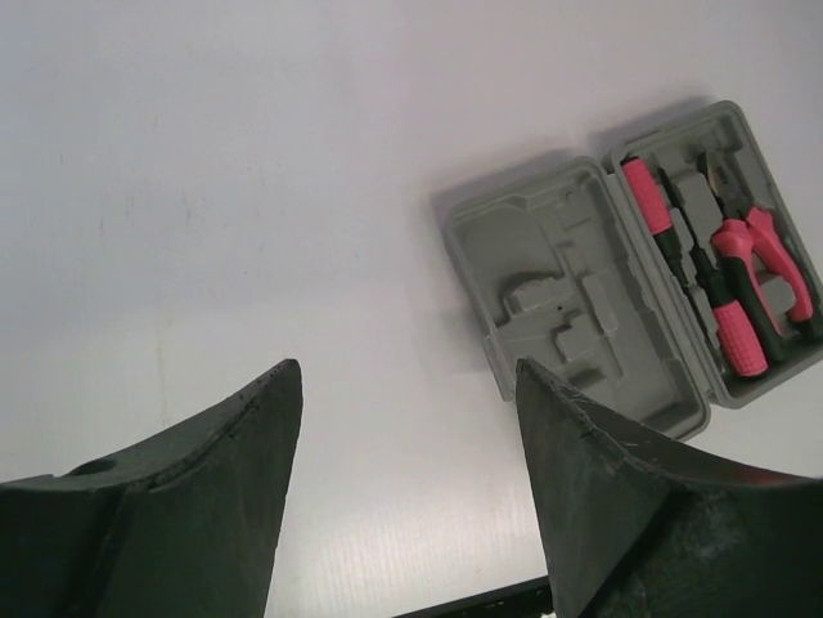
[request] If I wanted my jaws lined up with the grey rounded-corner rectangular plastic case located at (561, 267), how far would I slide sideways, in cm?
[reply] 10.3 cm to the right.
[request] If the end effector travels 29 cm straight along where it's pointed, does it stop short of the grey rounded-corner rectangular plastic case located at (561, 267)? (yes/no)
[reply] No.
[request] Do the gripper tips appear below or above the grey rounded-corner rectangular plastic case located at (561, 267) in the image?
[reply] Below.
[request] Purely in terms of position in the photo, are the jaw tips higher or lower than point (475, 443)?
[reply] Higher.
